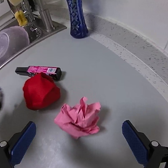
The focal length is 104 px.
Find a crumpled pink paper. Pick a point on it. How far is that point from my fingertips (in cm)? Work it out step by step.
Where the fingertips would meet: pixel (79, 121), depth ≈ 12.9 cm
Crumpled pink paper: pixel (80, 118), depth ≈ 12.5 cm
Forward = object depth - fingertip depth = 12.5 - 12.9 = -0.4 cm
Right of the fingertips ≈ 0.1 cm
Down from the fingertips ≈ -0.5 cm
Straight-line distance = √(forward² + right² + down²) = √((-0.4)² + 0.1² + (-0.5)²) = 0.6 cm
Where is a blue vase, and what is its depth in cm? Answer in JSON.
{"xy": [76, 11], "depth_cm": 20.6}
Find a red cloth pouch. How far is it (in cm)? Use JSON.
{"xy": [41, 92], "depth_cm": 15.4}
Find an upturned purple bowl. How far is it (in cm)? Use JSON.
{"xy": [9, 44], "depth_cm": 29.0}
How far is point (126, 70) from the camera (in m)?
0.21
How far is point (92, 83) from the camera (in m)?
0.20
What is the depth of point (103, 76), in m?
0.21
